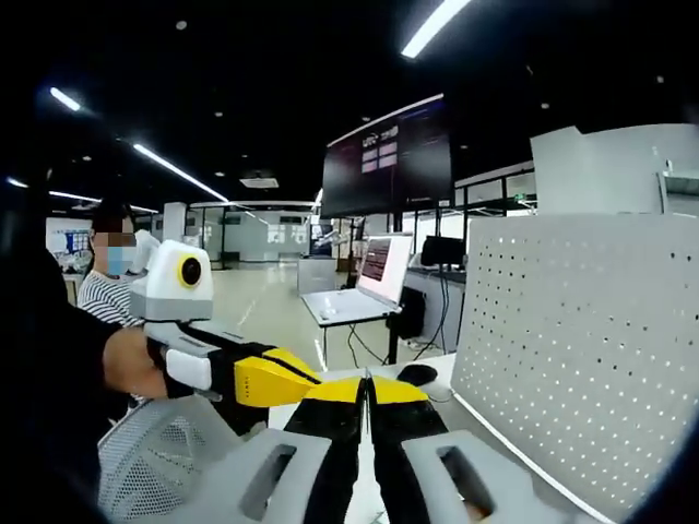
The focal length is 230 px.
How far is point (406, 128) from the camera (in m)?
0.609
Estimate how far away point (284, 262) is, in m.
5.152
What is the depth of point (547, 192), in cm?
200.3
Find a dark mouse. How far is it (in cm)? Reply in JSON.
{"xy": [418, 376], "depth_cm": 49.5}
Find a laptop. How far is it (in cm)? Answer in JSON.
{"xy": [375, 299], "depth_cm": 82.3}
